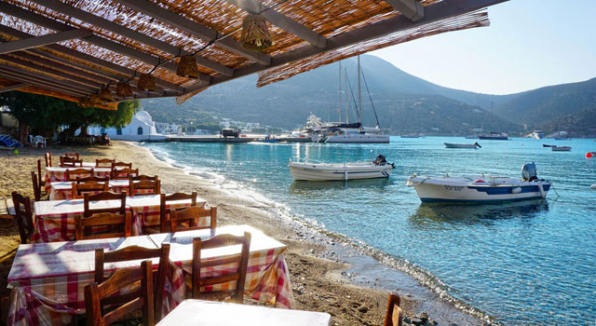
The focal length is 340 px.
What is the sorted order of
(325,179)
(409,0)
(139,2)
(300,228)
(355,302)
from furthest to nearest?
(325,179) → (300,228) → (355,302) → (139,2) → (409,0)

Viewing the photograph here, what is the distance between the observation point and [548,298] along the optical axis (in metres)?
6.67

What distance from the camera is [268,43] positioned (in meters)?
3.01

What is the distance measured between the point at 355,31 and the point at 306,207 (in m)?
11.4

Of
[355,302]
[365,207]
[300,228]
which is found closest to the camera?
[355,302]

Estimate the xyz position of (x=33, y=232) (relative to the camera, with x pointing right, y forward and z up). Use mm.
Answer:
(-3101, 3998, -815)

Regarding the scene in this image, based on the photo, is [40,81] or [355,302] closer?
[355,302]

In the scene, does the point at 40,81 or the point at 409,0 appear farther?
the point at 40,81

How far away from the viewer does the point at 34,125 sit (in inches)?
1085

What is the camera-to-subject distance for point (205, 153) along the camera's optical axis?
1868 inches

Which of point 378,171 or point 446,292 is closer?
point 446,292

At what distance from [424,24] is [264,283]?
274 centimetres

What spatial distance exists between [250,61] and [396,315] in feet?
13.9

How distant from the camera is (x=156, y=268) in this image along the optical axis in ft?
8.43

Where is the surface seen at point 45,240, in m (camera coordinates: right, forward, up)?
(-2.96, 3.98, -0.91)

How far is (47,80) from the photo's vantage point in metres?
7.19

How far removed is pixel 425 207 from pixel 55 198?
45.7 feet

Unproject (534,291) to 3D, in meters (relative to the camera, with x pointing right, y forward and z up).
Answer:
(4.81, 6.94, -2.61)

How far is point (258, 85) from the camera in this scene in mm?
5332

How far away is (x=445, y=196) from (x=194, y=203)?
14192 mm

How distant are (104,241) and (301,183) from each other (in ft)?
59.6

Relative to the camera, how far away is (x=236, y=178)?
22703mm

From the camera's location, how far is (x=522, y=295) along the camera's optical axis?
6672 millimetres
